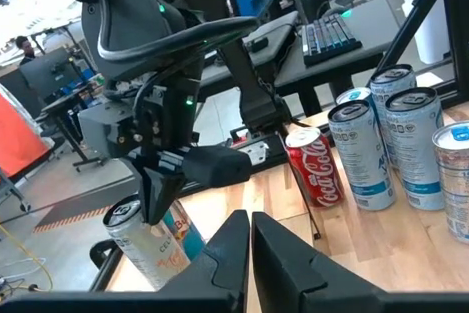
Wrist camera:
Operator: Reading this image like a line of Arabic text, which would you reach first, the white can at (413, 106) or the red can at (307, 143)?
Robot: The white can.
Operator: If a tool sweeps the white can at (413, 106) leftward in the camera image, does the white can at (413, 106) get closer to the red can at (307, 143)?
Robot: Yes.
